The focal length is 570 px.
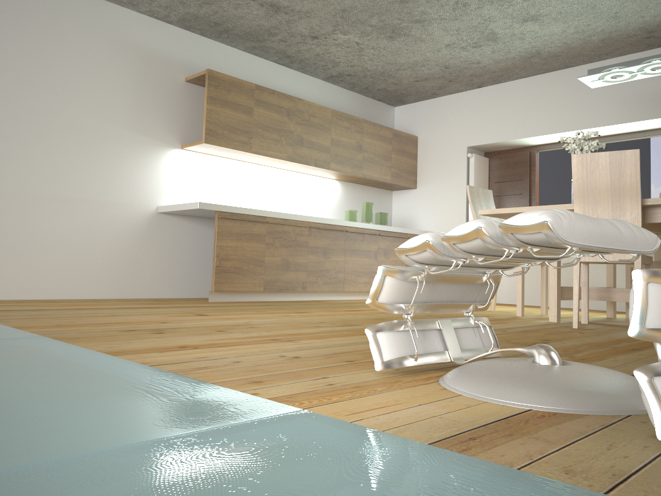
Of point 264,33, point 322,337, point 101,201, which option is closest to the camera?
point 322,337

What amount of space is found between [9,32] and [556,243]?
4.36 m

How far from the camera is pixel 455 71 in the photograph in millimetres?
6083

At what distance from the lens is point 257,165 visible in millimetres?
5813

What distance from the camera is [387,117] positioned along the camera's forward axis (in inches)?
289

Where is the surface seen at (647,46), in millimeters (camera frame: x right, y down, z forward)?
(2923, -1700, 5271)

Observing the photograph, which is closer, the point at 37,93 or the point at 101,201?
the point at 37,93

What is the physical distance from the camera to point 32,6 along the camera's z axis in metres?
4.32

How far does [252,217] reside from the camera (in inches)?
195

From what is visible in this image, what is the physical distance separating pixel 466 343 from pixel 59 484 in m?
1.29

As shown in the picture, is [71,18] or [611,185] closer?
[611,185]

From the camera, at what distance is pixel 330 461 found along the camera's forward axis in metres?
0.84

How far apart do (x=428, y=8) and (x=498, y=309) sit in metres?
2.61

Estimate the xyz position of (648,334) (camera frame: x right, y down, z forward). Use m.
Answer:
(0.56, 0.18, 1.01)

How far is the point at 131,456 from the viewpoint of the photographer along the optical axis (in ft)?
2.71

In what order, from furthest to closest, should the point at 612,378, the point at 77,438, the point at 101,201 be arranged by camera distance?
the point at 101,201, the point at 612,378, the point at 77,438

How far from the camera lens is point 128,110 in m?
4.84

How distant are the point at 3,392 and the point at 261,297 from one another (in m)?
3.88

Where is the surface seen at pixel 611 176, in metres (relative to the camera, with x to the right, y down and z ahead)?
(1.60, -0.31, 3.26)

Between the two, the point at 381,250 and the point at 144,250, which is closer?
the point at 144,250

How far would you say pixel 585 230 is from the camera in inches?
50.5

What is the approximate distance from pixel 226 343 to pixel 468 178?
5065 millimetres

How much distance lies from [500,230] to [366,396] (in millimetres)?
478
